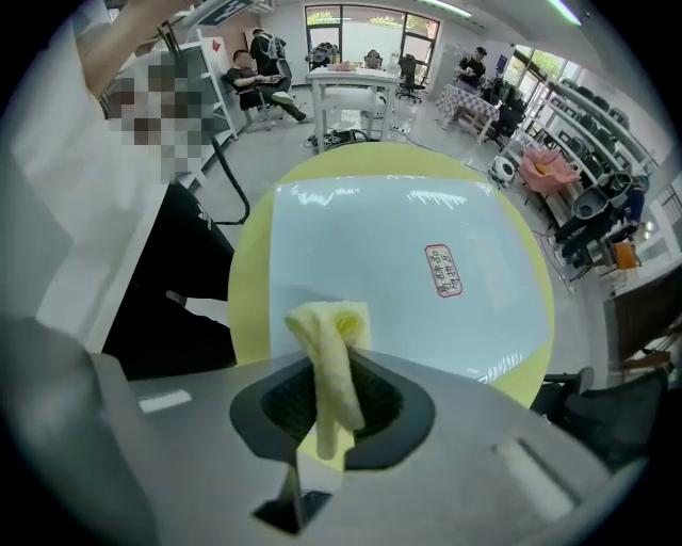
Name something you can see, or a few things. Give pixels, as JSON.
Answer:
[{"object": "small yellow cloth", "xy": [339, 319]}]

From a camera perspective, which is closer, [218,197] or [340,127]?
[218,197]

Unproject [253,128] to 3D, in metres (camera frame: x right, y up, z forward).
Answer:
(-1.245, 2.105, 1.803)

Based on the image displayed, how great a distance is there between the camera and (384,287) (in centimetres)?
13.2

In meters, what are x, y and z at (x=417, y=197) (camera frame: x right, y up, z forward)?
(0.089, 0.078, 0.159)

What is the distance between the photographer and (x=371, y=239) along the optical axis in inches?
5.71

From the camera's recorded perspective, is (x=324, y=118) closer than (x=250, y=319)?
No

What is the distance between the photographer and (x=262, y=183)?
1.272 metres

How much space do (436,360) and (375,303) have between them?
0.239ft

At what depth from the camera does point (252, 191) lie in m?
1.242

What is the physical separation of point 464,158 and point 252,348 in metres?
2.732

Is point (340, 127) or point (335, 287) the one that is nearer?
point (335, 287)

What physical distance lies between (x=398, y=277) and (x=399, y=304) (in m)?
0.023

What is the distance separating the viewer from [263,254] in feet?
0.661

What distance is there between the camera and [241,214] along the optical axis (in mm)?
1139

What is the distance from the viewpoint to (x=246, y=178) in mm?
1318

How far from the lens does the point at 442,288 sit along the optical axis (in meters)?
0.127

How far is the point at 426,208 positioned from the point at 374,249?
0.080m
